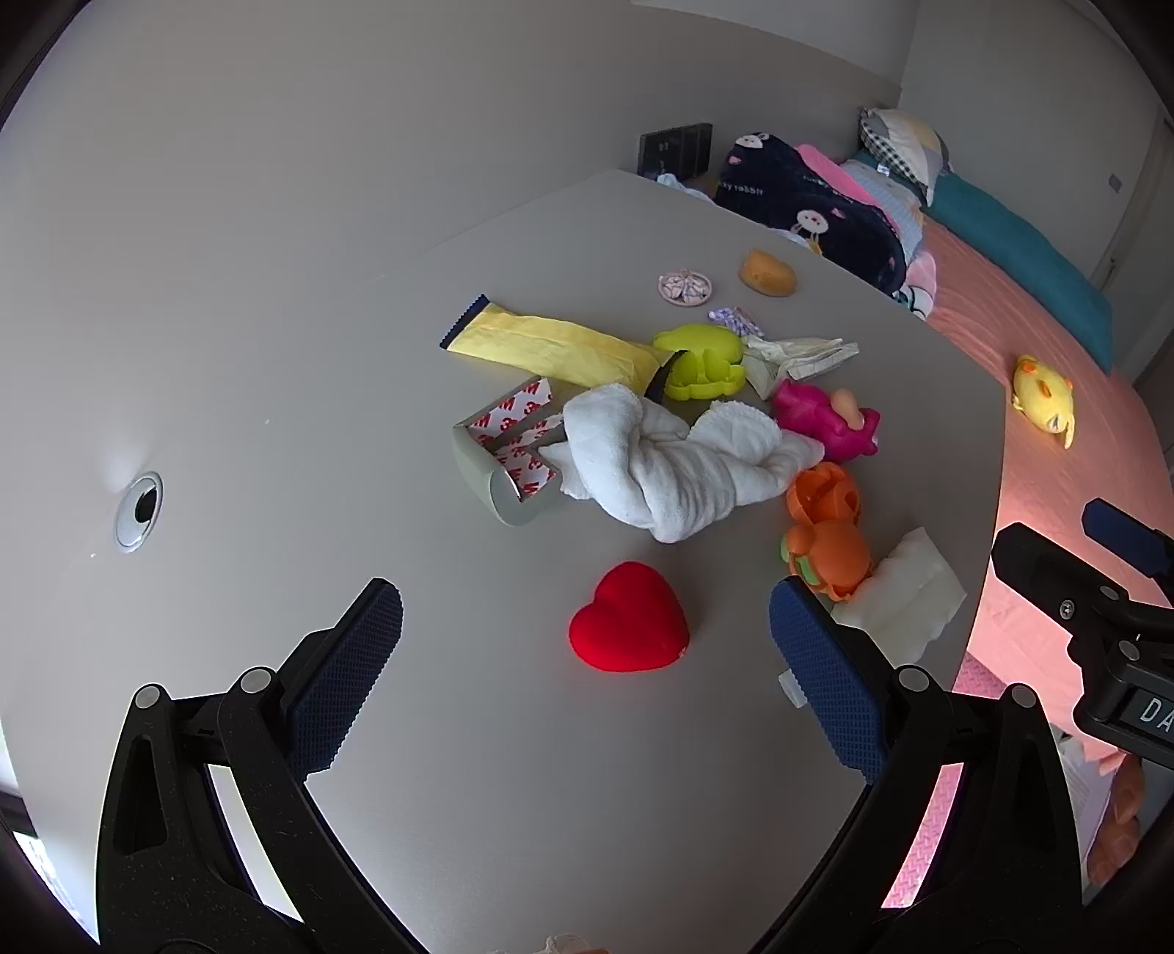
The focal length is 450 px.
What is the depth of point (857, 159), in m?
1.229
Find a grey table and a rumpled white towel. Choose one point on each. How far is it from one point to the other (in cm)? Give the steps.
Grey table: at (309, 353), depth ≈ 27.8 cm
Rumpled white towel: at (671, 471), depth ≈ 18.0 cm
Gap across the image ≈ 25.2 cm
Depth gap = 27.8 − 18.0 = 9.8 cm
Straight-line distance = √(gap across the image² + depth gap²) = √(25.2² + 9.8²) = 27.0 cm
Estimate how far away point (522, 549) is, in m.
0.209
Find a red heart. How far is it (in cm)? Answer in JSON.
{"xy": [629, 619], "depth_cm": 17.0}
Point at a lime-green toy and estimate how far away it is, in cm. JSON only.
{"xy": [702, 362], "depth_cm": 24.3}
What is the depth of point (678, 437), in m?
0.205
